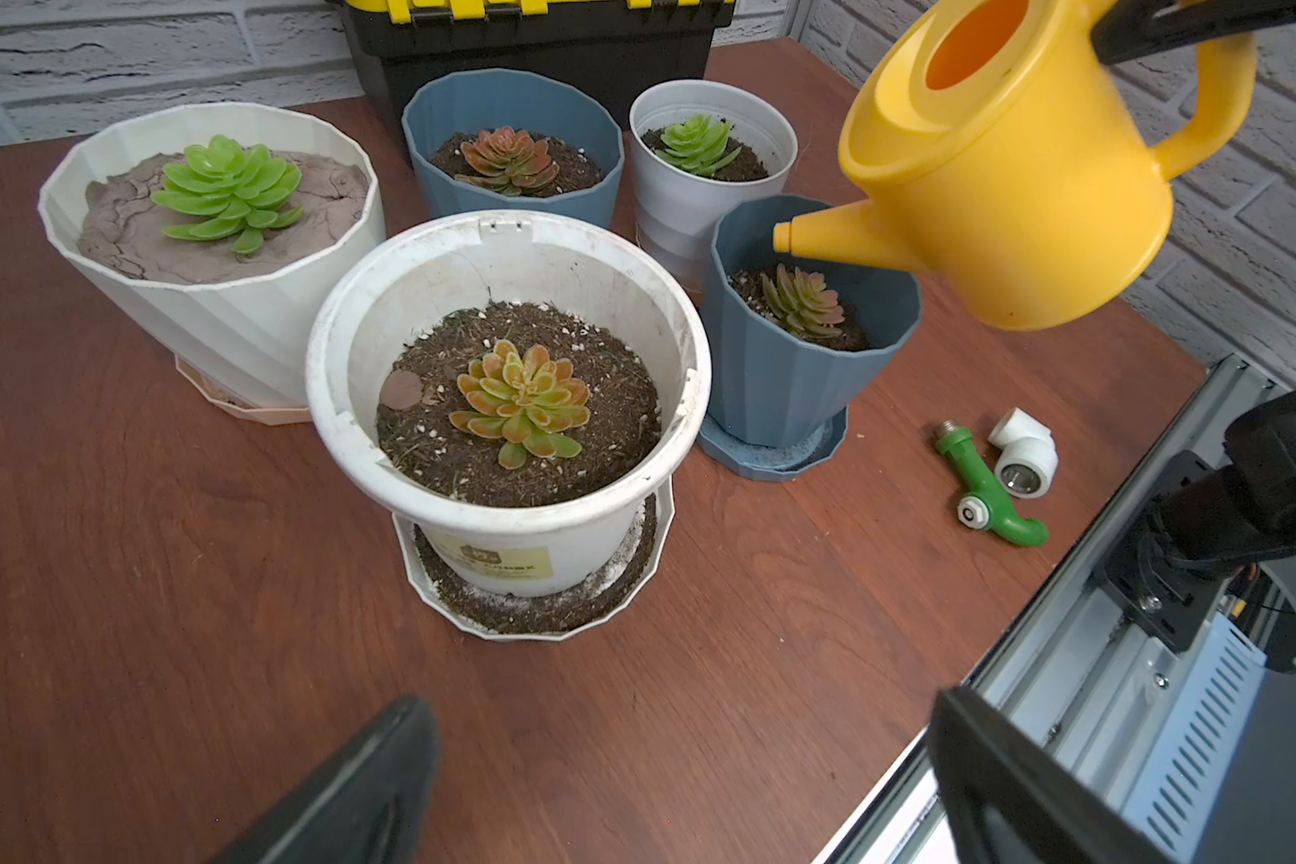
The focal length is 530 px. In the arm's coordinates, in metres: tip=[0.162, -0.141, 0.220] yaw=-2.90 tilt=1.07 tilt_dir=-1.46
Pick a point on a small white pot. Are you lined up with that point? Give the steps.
Small white pot: at (477, 257)
Spot straight below the gripper: (593, 760)
Gap right in the image ≈ -0.087 m
Gap up in the image ≈ 0.203 m
Image right, in the arm's axes = (cos(yaw), sin(yaw)) = (cos(-2.90), sin(-2.90)) = (-0.971, -0.239)
Image up, in the arm's axes = (-sin(yaw), cos(yaw)) = (0.239, -0.971)
Move = gap right × image right + gap up × image up = -0.087 × (-0.971, -0.239) + 0.203 × (0.239, -0.971) = (0.133, -0.176) m
Target = tip + move = (0.162, -0.141) + (0.133, -0.176) = (0.295, -0.317) m
Distance to move = √(0.133² + (-0.176)²) = 0.221 m
Lined up (within 0.02 m)? 0.221 ≥ 0.02, so no
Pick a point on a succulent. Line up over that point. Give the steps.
Succulent: at (524, 394)
Spot straight below the gripper: (593, 760)
Gap right in the image ≈ -0.053 m
Gap up in the image ≈ 0.131 m
Image right, in the arm's axes = (cos(yaw), sin(yaw)) = (cos(-2.90), sin(-2.90)) = (-0.971, -0.239)
Image up, in the arm's axes = (-sin(yaw), cos(yaw)) = (0.239, -0.971)
Move = gap right × image right + gap up × image up = -0.053 × (-0.971, -0.239) + 0.131 × (0.239, -0.971) = (0.083, -0.115) m
Target = tip + move = (0.162, -0.141) + (0.083, -0.115) = (0.245, -0.256) m
Distance to move = √(0.083² + (-0.115)²) = 0.142 m
Lined up before the move (within 0.02 m)? 0.142 ≥ 0.02, so no
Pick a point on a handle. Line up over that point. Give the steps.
Handle: at (1226, 56)
Spot straight below the gripper: (593, 760)
Gap right in the image ≈ 0.185 m
Gap up in the image ≈ 0.191 m
Image right, in the arm's axes = (cos(yaw), sin(yaw)) = (cos(-2.90), sin(-2.90)) = (-0.971, -0.239)
Image up, in the arm's axes = (-sin(yaw), cos(yaw)) = (0.239, -0.971)
Move = gap right × image right + gap up × image up = 0.185 × (-0.971, -0.239) + 0.191 × (0.239, -0.971) = (-0.134, -0.230) m
Target = tip + move = (0.162, -0.141) + (-0.134, -0.230) = (0.028, -0.371) m
Distance to move = √((-0.134)² + (-0.230)²) = 0.266 m
Lined up before the move (within 0.02 m)? 0.266 ≥ 0.02, so no
